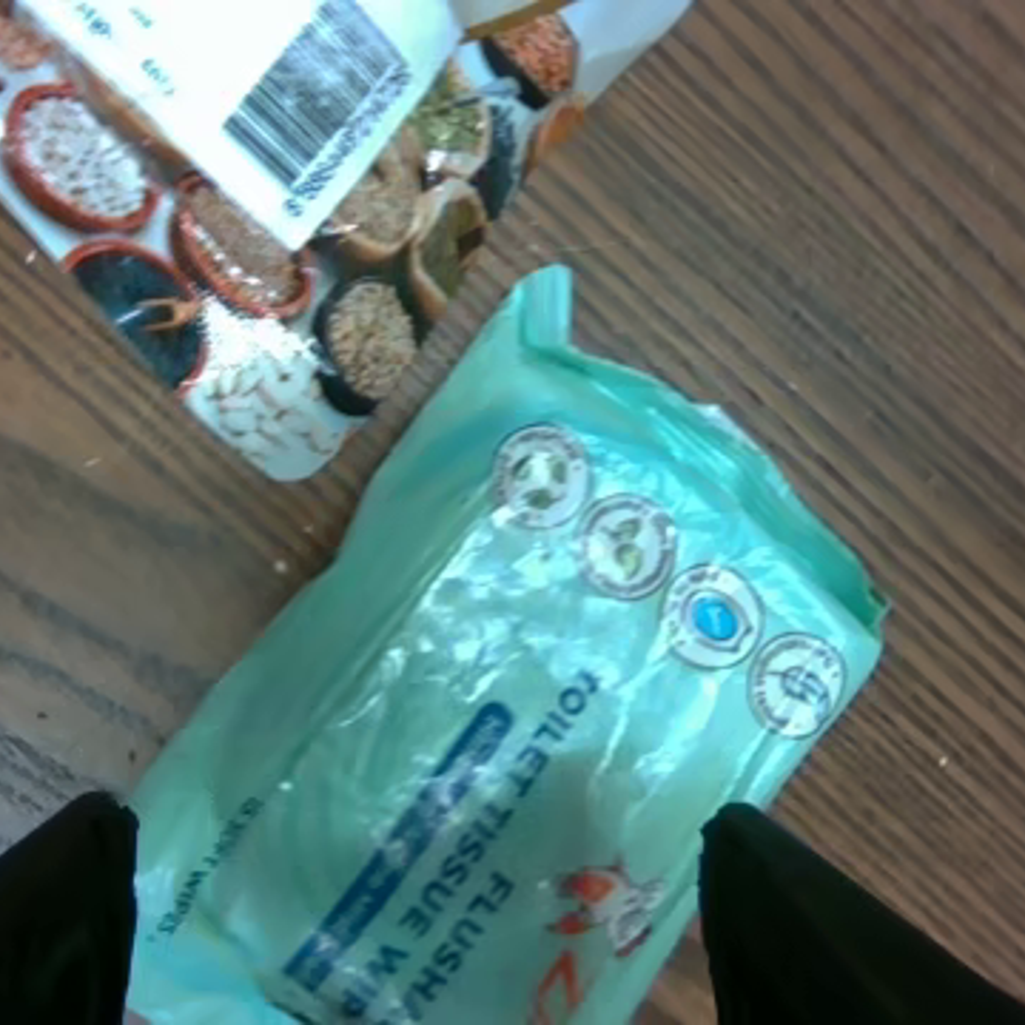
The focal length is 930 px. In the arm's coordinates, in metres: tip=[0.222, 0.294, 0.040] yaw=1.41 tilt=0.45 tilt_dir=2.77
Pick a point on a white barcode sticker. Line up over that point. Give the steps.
White barcode sticker: at (280, 83)
Where the gripper would land: (421, 788)
Offset right in the image ≈ -0.019 m
Offset up in the image ≈ 0.090 m
Image right, in the arm's axes = (cos(yaw), sin(yaw)) = (cos(1.41), sin(1.41)) = (0.160, 0.987)
Image up, in the arm's axes = (-sin(yaw), cos(yaw)) = (-0.987, 0.160)
Move = offset right × image right + offset up × image up = -0.019 × (0.160, 0.987) + 0.090 × (-0.987, 0.160) = (-0.092, -0.004) m
New position = tip + move = (0.222, 0.294) + (-0.092, -0.004) = (0.130, 0.290) m
Length of the move = √((-0.092)² + (-0.004)²) = 0.092 m
Already lined up (within 0.02 m)? 0.092 ≥ 0.02, so no
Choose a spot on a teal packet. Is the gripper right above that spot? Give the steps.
Teal packet: at (565, 667)
Where the gripper would land: (421, 788)
Offset right in the image ≈ 0.019 m
Offset up in the image ≈ 0.014 m
Image right, in the arm's axes = (cos(yaw), sin(yaw)) = (cos(1.41), sin(1.41)) = (0.160, 0.987)
Image up, in the arm's axes = (-sin(yaw), cos(yaw)) = (-0.987, 0.160)
Move = offset right × image right + offset up × image up = 0.019 × (0.160, 0.987) + 0.014 × (-0.987, 0.160) = (-0.011, 0.021) m
New position = tip + move = (0.222, 0.294) + (-0.011, 0.021) = (0.211, 0.315) m
Length of the move = √((-0.011)² + 0.021²) = 0.024 m
Lined up (within 0.02 m)? 0.024 ≥ 0.02, so no
